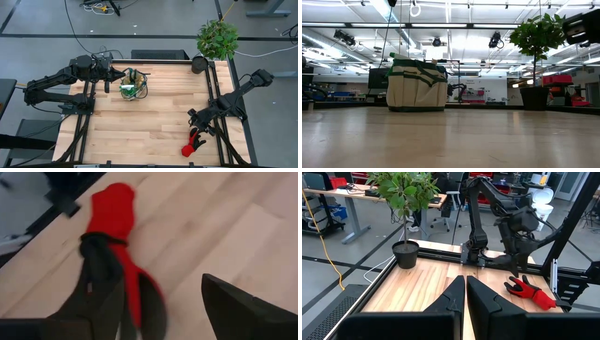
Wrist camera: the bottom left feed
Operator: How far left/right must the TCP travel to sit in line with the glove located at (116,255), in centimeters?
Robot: 4.1 centimeters left
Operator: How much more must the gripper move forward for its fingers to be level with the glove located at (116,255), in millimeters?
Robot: 70 millimeters
